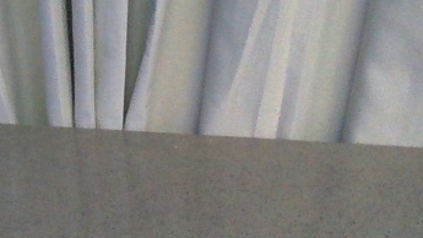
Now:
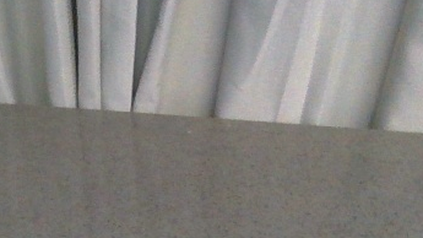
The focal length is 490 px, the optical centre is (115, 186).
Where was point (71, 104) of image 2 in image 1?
[68, 124]
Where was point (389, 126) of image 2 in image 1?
[354, 140]
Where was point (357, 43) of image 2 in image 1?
[323, 66]
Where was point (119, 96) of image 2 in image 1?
[111, 116]
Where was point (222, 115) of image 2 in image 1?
[204, 132]
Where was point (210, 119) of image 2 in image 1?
[194, 135]
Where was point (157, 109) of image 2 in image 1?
[146, 127]
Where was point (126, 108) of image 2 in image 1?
[118, 127]
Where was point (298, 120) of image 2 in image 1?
[273, 135]
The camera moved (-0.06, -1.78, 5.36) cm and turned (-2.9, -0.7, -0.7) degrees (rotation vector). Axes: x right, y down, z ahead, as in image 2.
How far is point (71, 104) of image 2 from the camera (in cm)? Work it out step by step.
Same point in image 1: (68, 124)
Lens distortion: small
Corrected for the turn = (68, 124) rotated by (2.9, 0.7, 0.7) degrees = (75, 98)
Disparity in y = 98 - 104 = -6 px, too small to triangulate
Depth ≈ 62.0 cm
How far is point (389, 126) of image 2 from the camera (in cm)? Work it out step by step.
Same point in image 1: (354, 140)
Lens distortion: small
Corrected for the turn = (354, 140) rotated by (2.9, 0.7, 0.7) degrees = (364, 117)
Disparity in x = 364 - 389 = -25 px
Pixels from centre = 364 - 115 = 249 px
Depth = (focal length × move right - pixels from centre × move ahead) / disparity = (490 × (-0.06) - 249 × 5.36) / (-25) = (-29.4 - 1334.64) / (-25) = -1364.04 / (-25) = 54.6 cm
